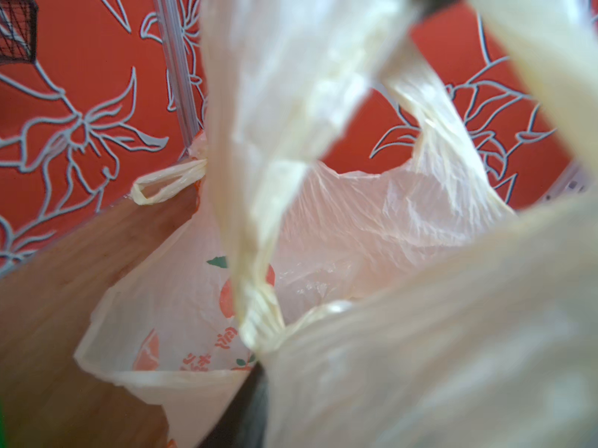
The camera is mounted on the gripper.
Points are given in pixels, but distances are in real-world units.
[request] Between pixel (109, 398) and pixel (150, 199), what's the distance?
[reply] I'd say 211 mm.
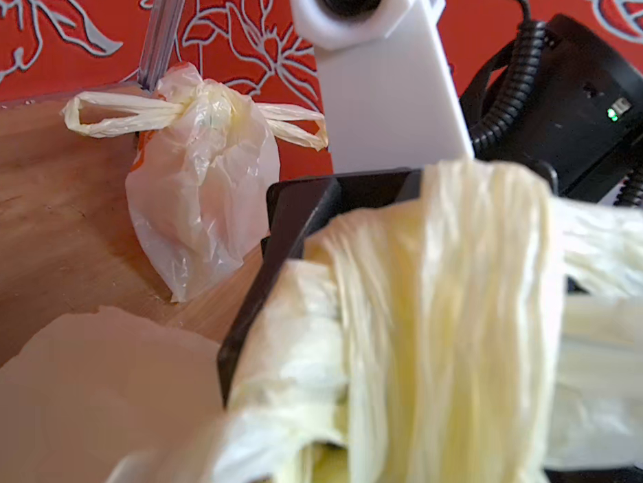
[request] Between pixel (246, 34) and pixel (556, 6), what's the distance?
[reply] I'd say 442 mm.
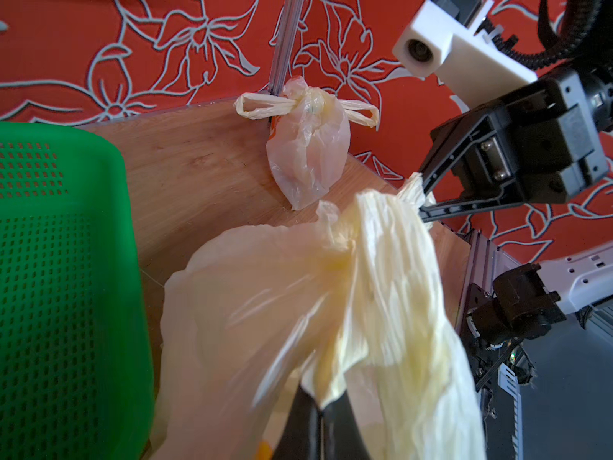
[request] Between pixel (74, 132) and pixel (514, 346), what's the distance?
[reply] I'd say 719 mm.
